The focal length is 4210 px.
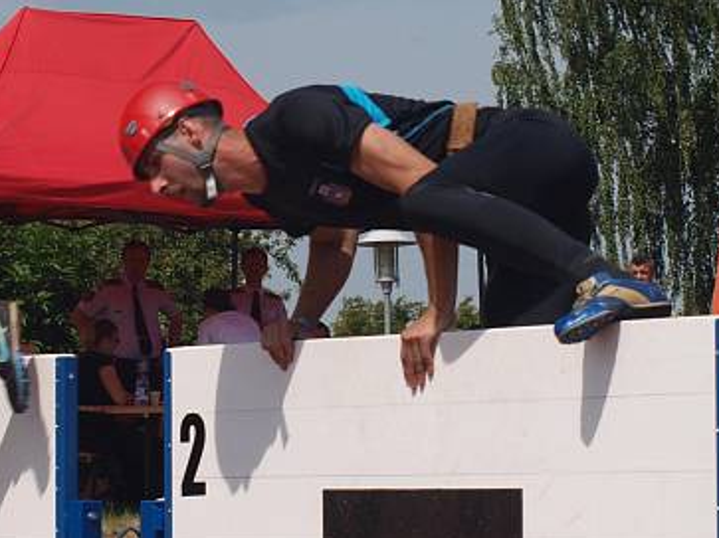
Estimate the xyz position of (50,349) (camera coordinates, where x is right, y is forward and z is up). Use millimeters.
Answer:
(-3052, 41523, -793)

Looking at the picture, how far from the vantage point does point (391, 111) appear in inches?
404

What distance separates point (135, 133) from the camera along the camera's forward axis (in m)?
10.3

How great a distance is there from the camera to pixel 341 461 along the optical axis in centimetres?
959

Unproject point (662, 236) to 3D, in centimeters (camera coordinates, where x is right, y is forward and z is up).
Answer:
(395, 5497, 43)

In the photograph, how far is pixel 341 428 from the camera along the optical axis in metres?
9.60

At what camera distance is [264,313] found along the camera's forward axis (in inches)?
1000

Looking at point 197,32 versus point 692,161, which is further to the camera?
point 692,161

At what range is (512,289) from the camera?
32.7 ft

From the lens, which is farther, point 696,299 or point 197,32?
point 696,299

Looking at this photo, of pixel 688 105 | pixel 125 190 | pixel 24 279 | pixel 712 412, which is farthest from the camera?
pixel 688 105

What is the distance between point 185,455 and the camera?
33.9 feet

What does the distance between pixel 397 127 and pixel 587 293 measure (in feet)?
5.87

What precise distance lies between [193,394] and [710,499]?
2.49 metres

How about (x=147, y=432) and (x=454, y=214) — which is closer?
(x=454, y=214)

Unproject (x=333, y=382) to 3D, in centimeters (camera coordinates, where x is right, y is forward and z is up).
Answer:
(-6, 965, -26)

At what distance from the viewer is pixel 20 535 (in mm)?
10831

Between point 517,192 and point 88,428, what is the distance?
15.9m

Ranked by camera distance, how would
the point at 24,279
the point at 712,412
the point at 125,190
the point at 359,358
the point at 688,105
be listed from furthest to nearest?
the point at 688,105, the point at 24,279, the point at 125,190, the point at 359,358, the point at 712,412

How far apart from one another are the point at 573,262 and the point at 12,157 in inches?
619

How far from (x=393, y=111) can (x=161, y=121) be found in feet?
1.87

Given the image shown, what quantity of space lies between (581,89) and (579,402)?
46.4m

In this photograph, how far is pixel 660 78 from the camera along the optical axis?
53.5 m
